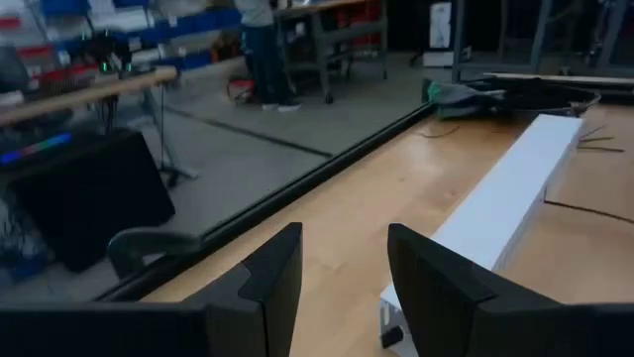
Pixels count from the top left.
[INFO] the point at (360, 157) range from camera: 51 cm
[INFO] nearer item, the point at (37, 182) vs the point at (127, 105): the point at (37, 182)
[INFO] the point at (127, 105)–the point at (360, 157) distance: 254 cm
